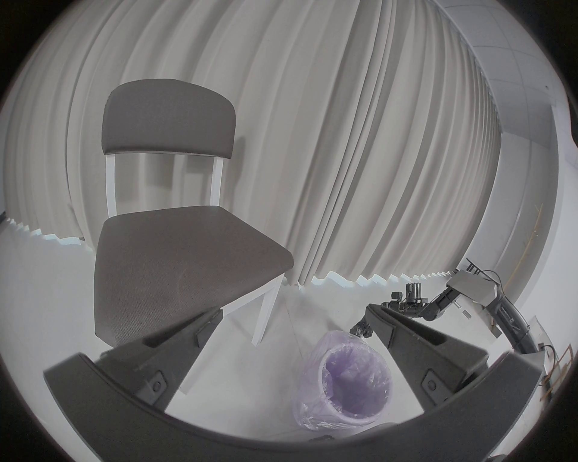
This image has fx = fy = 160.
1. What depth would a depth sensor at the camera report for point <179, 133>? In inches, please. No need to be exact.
roughly 13in
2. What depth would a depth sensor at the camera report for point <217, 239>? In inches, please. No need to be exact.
roughly 13in
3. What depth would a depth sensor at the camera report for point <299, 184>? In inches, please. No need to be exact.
roughly 25in
